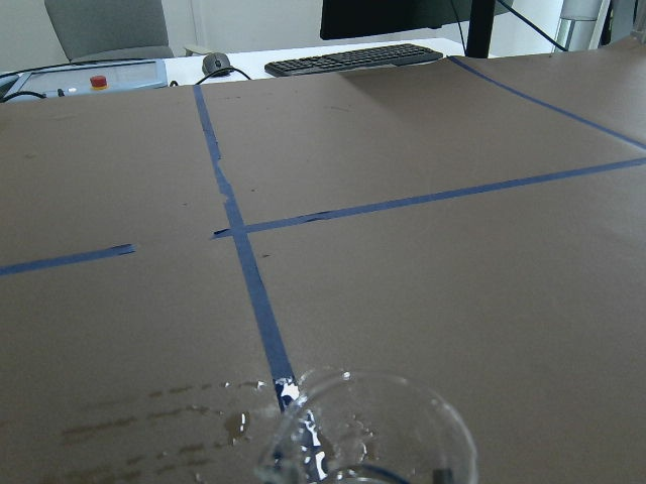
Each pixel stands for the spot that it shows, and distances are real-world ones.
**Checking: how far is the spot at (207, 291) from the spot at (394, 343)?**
approx. 11.4 cm

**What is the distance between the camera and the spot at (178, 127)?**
approx. 51.4 cm

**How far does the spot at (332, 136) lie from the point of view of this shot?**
approx. 48.8 cm

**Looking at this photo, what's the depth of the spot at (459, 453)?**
approx. 19.1 cm

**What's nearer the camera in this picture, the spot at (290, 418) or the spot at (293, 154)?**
the spot at (290, 418)

